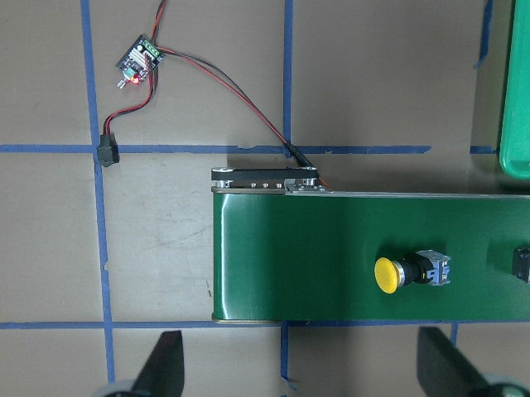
left or right the black connector at <108, 149>	Left.
the black connector at <108, 149> depth from viewpoint	46.5 centimeters.
